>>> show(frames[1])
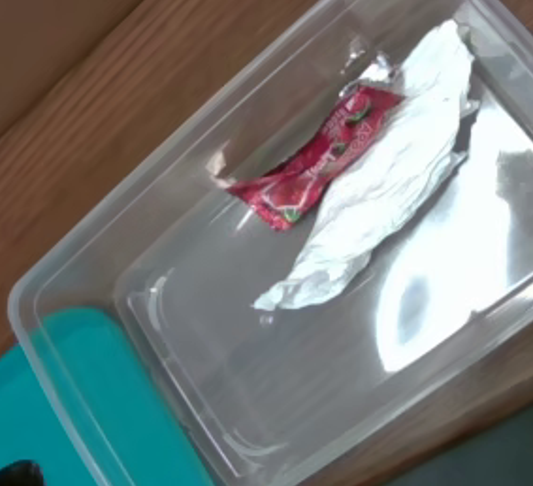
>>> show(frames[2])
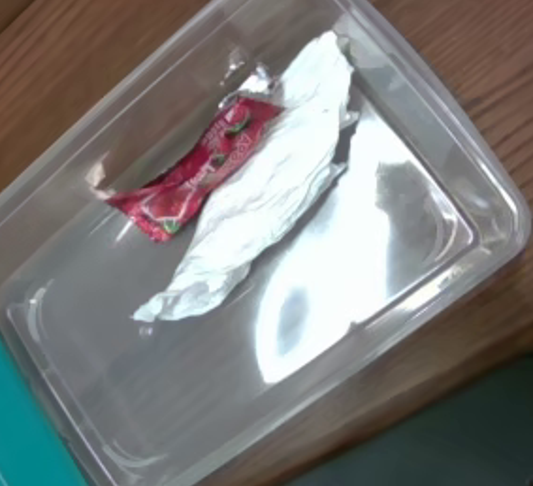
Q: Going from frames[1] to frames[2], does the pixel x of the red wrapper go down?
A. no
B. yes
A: B.
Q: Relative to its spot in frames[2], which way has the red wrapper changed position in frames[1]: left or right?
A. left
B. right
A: B.
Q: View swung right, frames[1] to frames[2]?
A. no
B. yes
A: B.
